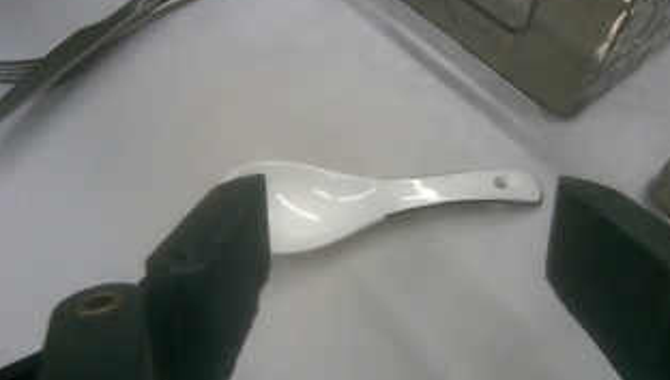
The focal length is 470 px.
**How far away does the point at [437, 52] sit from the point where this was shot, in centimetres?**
about 24.6 centimetres

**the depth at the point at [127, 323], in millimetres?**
about 63 millimetres

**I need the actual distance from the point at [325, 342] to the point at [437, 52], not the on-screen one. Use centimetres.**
about 15.9 centimetres

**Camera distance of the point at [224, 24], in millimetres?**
about 274 millimetres

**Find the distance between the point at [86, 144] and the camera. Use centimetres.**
about 23.9 centimetres

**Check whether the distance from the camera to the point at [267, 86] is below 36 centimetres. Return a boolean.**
true

